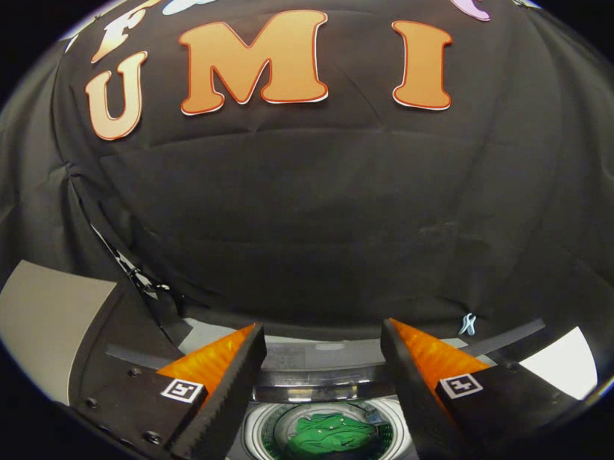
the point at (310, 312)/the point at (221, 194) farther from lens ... the point at (310, 312)
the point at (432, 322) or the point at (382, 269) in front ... the point at (382, 269)
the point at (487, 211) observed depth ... 0.629 meters
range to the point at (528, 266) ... 0.641 meters
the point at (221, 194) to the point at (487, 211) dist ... 0.837 meters
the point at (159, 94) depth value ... 0.504 meters
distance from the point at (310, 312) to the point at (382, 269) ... 0.385 meters
